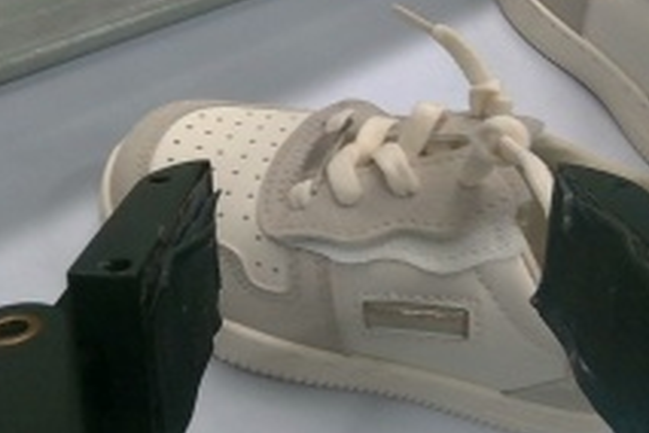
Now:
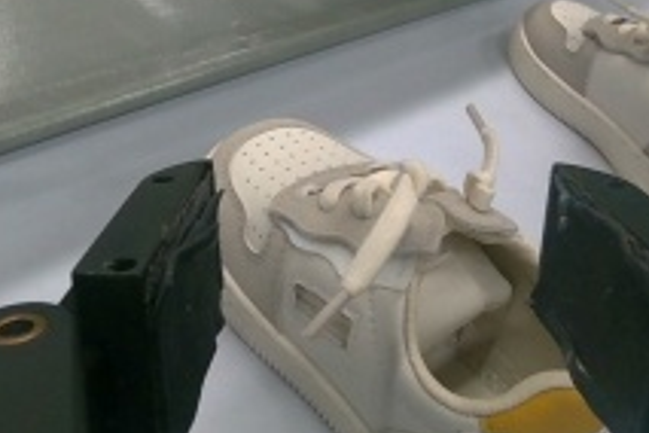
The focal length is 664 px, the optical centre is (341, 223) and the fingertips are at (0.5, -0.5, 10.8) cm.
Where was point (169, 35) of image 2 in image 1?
out of view
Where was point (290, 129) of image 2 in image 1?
[228, 108]
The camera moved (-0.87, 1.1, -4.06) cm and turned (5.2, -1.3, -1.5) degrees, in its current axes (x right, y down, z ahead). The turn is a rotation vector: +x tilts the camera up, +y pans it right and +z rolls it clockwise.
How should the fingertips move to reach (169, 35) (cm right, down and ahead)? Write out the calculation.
In image 1: out of view, so can't triangulate
Depth by eye ≈ 32.0 cm
Right of the camera = (x - centre x) × depth / focal length = (169 - 341) × 32.0 / 664 = -8.3 cm
Down from the camera = (y - centre y) × depth / focal length = (35 - 223) × 32.0 / 664 = -9.1 cm
From the fingertips = (right, down, depth) - fingertips = (-8.3, -9.1, 32.0) - (0.5, -0.5, 10.8) = (-8.8, -8.6, 21.2) cm
Between the fingers? no
